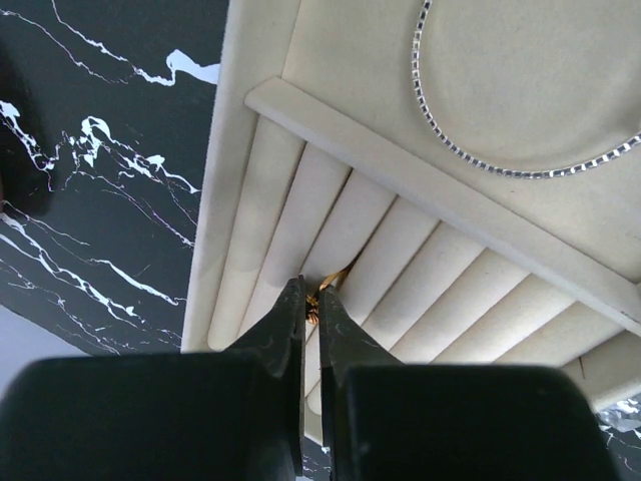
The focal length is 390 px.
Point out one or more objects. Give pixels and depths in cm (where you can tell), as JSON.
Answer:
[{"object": "shallow beige velvet tray", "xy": [301, 180], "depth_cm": 12.5}, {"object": "small orange-gold ring", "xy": [312, 301]}, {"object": "silvery box-link chain", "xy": [471, 161]}]

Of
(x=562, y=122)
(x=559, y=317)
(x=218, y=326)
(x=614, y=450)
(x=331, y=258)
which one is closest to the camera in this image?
(x=614, y=450)

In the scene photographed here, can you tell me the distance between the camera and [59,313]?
31.3 cm

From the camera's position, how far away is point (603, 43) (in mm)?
83

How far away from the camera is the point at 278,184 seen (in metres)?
0.129

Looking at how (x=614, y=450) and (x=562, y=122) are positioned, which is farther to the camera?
(x=562, y=122)

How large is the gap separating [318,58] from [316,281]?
7.7 centimetres

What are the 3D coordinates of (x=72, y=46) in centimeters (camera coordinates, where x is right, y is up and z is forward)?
(-9.5, 7.5, 14.7)

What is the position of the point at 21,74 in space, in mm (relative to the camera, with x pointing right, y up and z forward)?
(-130, 73, 167)

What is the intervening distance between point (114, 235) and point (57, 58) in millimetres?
91

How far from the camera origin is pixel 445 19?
9.2cm

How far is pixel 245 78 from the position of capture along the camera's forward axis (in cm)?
10.0

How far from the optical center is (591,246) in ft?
0.359

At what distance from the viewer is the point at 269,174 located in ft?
0.418

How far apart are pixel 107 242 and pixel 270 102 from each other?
0.526 feet

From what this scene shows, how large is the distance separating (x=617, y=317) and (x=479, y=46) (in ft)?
0.255

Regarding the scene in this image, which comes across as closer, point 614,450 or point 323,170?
point 614,450

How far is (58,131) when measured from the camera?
0.180 m
